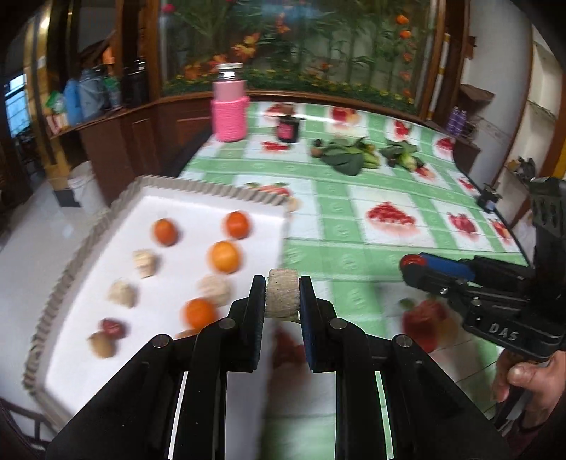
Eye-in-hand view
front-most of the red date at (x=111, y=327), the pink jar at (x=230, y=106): the red date
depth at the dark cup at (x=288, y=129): 460mm
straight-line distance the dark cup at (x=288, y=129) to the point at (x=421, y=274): 426mm
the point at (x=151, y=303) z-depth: 180mm
